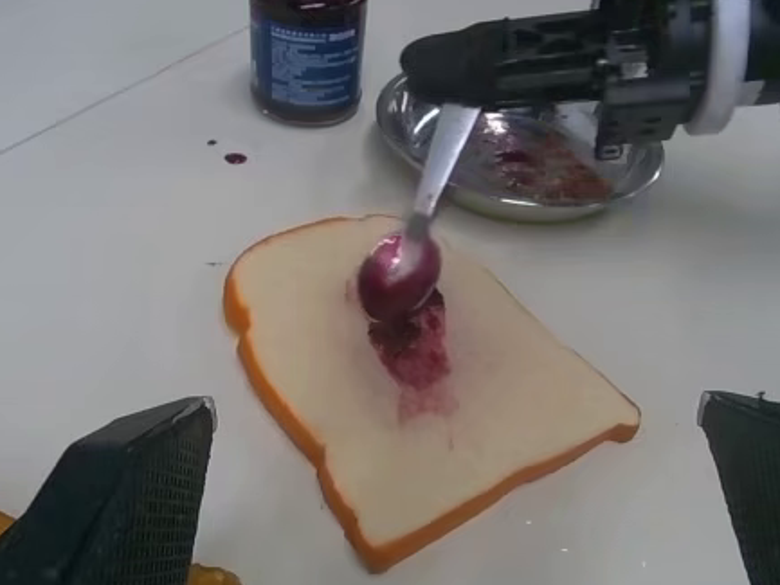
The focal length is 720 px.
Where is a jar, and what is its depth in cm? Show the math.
Position in the image: (307, 20)
Edge pixels: (251, 26), (364, 26)
Apparent size = 364 - 251 = 113 px
True size ≈ 5.4 cm
Distance = focal length × true size / apparent size = 720 × 5.4 / 113 = 34.4 cm
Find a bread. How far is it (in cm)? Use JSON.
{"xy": [429, 378], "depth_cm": 24.3}
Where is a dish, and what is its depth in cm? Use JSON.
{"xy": [546, 162], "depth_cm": 36.1}
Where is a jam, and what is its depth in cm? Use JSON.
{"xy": [411, 324], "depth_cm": 25.9}
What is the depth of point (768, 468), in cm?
8.4
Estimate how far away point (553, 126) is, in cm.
38.3
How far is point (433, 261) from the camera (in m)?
0.249
